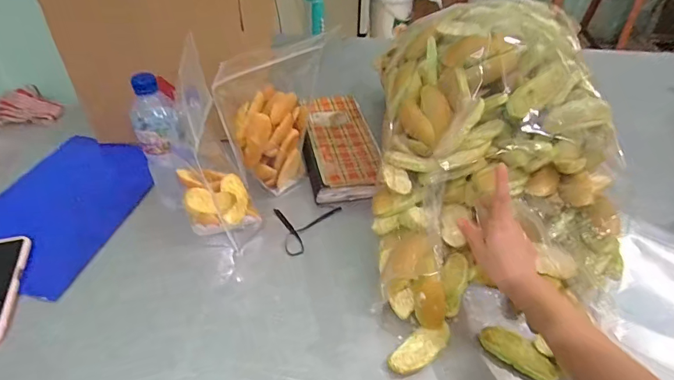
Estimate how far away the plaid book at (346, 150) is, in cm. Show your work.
Opposite edges: (341, 95), (341, 202)
Real size ≈ 20.9 cm
Size in pixels = 202 - 95 = 107 px
Focal length ≈ 410 px
Distance from the camera = focal length × real size / size in pixels = 410 × 20.9 / 107 = 80.1 cm
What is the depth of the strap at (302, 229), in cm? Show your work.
Opposite edges: (273, 209), (341, 209)
Real size ≈ 11.0 cm
Size in pixels = 341 - 273 = 68 px
Distance from the camera = focal length × real size / size in pixels = 410 × 11.0 / 68 = 66.3 cm
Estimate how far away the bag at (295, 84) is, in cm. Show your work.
Opposite edges: (311, 36), (275, 195)
Real size ≈ 26.7 cm
Size in pixels = √((311 - 275)² + (195 - 36)²) = 163 px
Distance from the camera = focal length × real size / size in pixels = 410 × 26.7 / 163 = 67.2 cm
